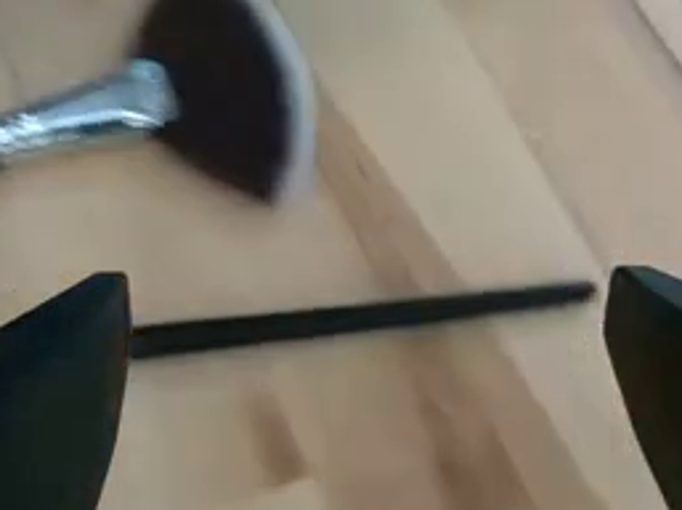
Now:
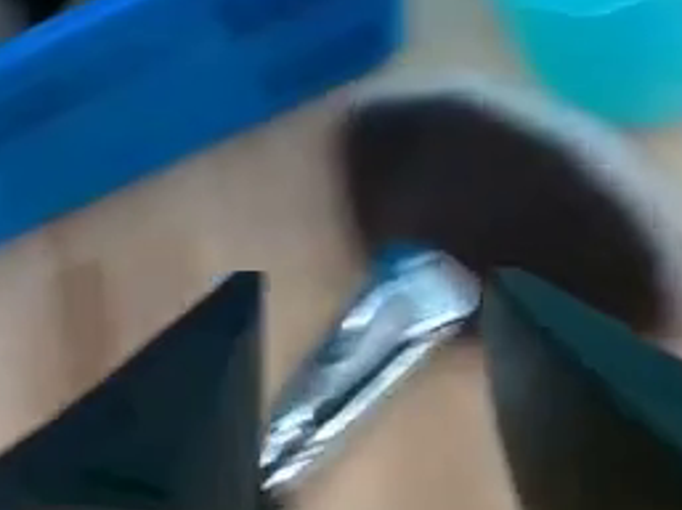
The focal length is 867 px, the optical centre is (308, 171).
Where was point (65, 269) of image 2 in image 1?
out of view
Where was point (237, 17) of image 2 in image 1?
out of view
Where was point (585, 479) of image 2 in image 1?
on the gripper
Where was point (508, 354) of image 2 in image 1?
on the gripper
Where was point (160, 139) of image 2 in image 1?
out of view
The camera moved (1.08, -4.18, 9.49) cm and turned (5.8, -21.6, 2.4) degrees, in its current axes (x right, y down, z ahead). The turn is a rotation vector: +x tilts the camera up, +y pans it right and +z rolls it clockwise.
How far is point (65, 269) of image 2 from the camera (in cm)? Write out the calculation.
In image 1: out of view, so can't triangulate
Estimated depth ~ 18.5 cm
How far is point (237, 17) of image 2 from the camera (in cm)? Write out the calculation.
In image 1: out of view, so can't triangulate
Estimated depth ~ 14.9 cm
